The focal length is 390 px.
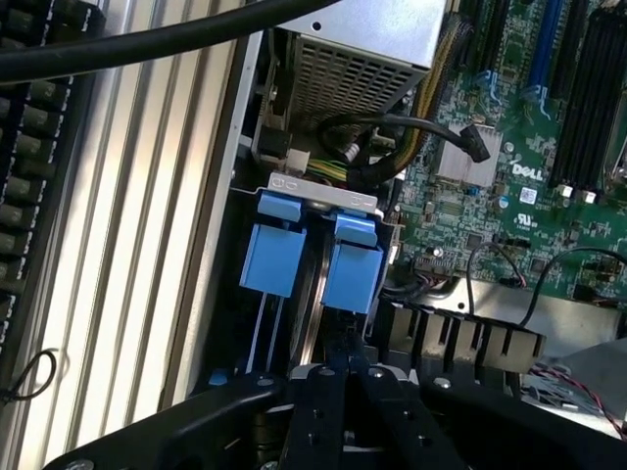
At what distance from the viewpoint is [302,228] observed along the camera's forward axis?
0.534 ft

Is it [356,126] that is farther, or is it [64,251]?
[64,251]

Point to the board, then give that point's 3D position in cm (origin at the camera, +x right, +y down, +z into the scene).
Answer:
(508, 196), at (15.7, -3.4, 30.7)

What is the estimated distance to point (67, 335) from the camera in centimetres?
30.3

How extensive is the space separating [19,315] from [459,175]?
0.345 metres

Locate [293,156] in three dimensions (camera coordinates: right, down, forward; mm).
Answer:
(-11, -44, 206)

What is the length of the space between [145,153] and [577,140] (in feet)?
1.121

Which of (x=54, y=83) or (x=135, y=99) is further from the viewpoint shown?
(x=135, y=99)

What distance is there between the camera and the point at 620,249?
32.1cm

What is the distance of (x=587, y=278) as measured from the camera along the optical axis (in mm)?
318

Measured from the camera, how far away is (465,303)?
0.321 meters

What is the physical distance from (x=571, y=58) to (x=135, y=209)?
0.363 m

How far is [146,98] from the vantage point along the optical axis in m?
0.296

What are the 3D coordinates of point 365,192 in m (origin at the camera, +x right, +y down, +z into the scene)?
(0.032, -0.029, 0.236)

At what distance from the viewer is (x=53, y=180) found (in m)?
0.275

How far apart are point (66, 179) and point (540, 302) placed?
399mm

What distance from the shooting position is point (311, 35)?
140 mm

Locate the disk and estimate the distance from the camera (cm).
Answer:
[354, 269], 15.7 cm

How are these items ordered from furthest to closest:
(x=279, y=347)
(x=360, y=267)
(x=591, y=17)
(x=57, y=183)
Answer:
(x=591, y=17) → (x=57, y=183) → (x=279, y=347) → (x=360, y=267)
